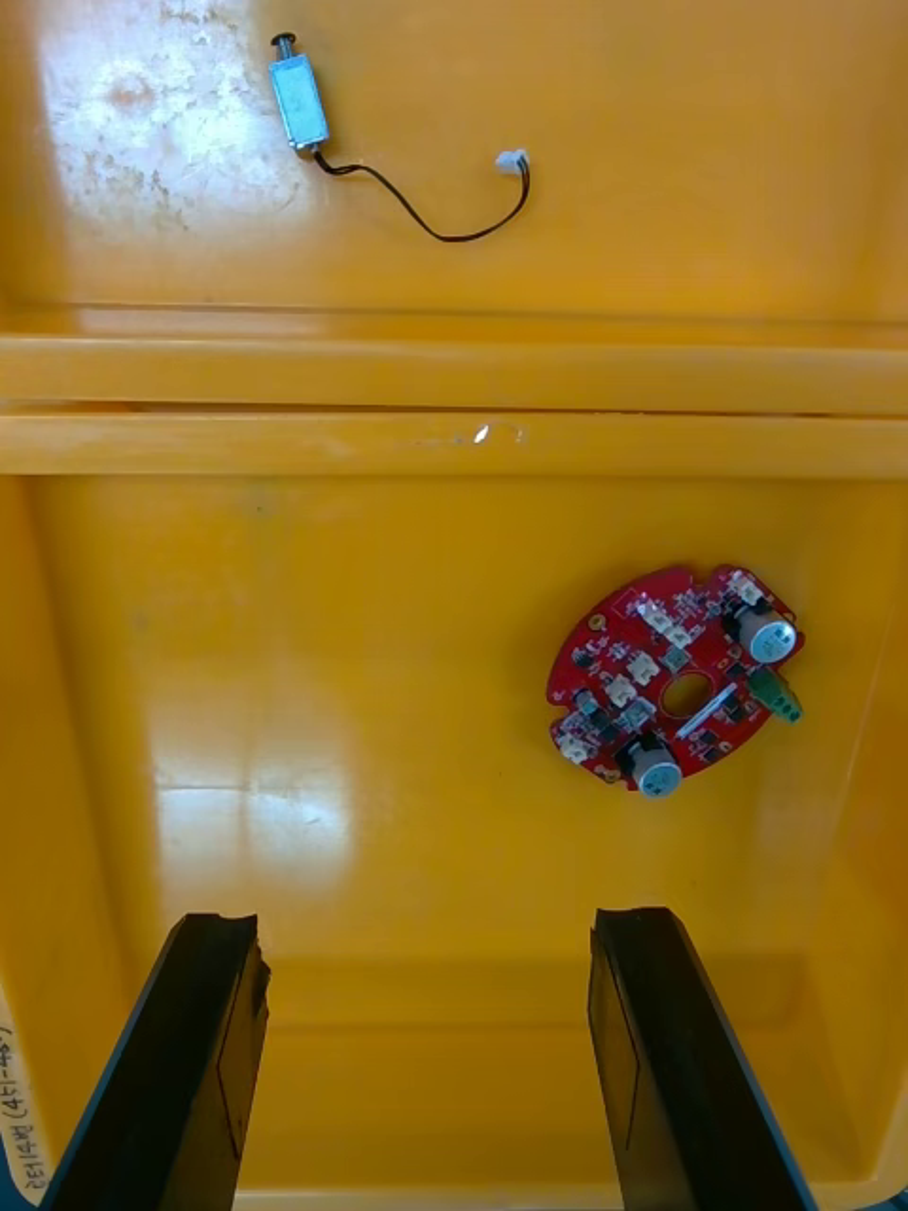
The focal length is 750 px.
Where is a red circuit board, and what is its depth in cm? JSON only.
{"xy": [628, 653], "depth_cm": 25.4}
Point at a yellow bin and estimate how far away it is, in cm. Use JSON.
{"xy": [294, 549], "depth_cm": 25.2}
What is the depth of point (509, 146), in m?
0.210
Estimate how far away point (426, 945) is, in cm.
31.8
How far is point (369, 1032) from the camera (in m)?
0.333
